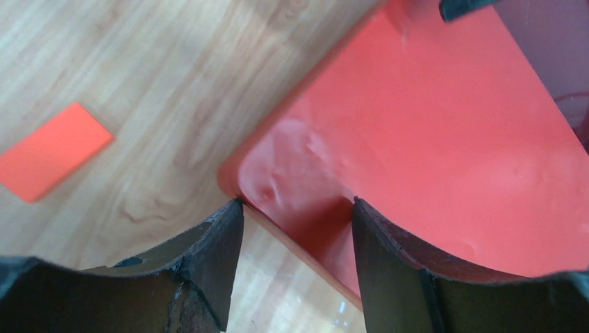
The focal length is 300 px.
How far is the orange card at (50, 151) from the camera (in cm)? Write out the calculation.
Real span ~ 2.6 cm
Endpoints: (34, 131), (69, 175)
Span in pixels = sqrt((69 - 34)**2 + (175 - 131)**2) = 56 px
Depth = focal length * real span / span in pixels = 300 * 2.6 / 56 = 13.9 cm
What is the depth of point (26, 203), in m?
0.154
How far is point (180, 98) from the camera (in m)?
0.184
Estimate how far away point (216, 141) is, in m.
0.191
